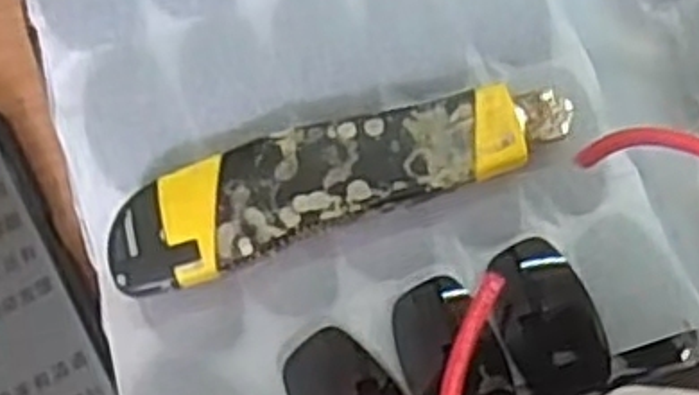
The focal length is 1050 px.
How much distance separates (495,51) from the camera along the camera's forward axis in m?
0.378

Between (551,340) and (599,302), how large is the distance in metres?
0.034

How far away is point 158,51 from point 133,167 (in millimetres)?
44

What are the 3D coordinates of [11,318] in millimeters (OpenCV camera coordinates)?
(-141, 51, 470)

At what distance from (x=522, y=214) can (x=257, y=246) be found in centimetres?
9.2

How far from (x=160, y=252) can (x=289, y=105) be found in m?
0.069

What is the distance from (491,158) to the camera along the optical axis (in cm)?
35.3

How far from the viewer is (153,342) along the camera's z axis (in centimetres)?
37.0

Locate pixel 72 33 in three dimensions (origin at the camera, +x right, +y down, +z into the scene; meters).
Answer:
(-0.100, -0.060, 0.396)

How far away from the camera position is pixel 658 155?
0.374 metres

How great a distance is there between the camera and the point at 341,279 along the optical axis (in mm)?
368

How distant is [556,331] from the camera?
38.1cm

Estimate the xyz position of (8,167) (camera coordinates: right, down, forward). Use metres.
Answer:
(-0.147, -0.013, 0.480)

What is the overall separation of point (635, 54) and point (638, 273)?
8.3cm

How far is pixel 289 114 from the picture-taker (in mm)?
378

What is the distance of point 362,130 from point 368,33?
43 mm

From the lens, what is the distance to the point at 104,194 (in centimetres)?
38.2

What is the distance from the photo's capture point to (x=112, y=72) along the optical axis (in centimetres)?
39.1
